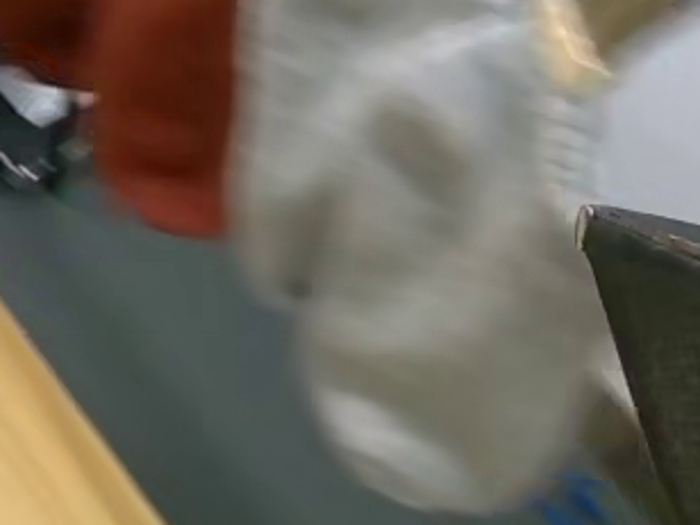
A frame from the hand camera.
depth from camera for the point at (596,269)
Somewhere near 11 centimetres.
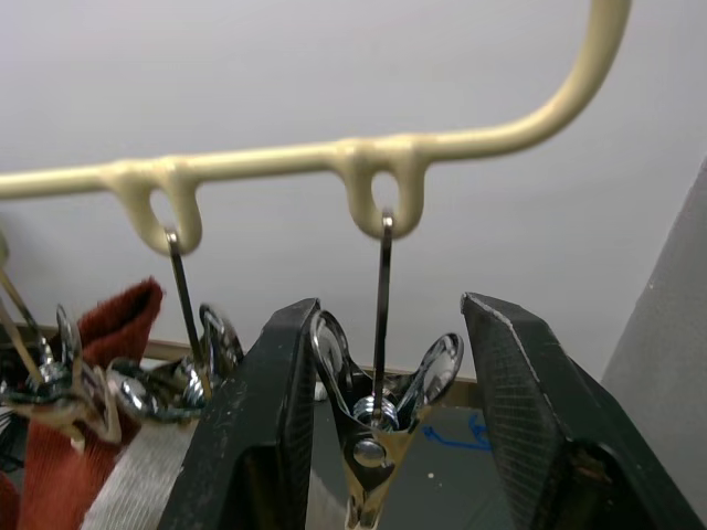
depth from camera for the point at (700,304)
Somewhere near 62 centimetres.
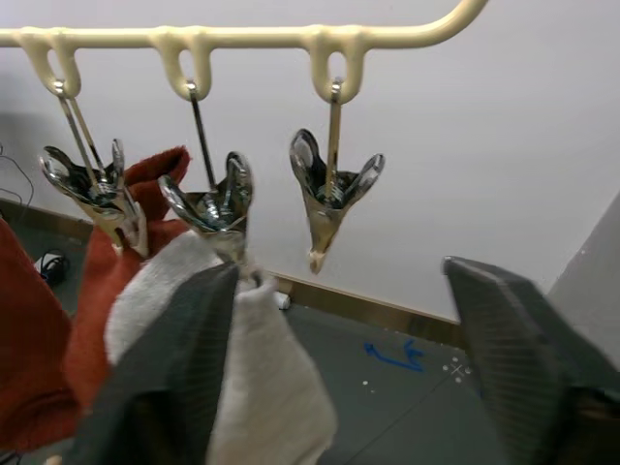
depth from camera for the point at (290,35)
Somewhere near 14 centimetres.
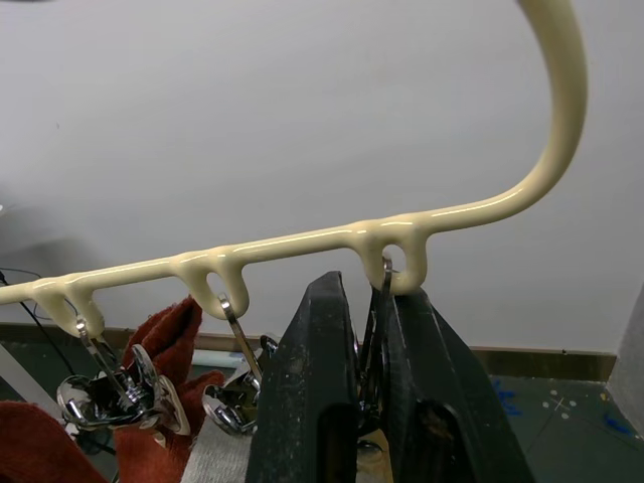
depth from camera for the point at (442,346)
Somewhere near 7 centimetres.
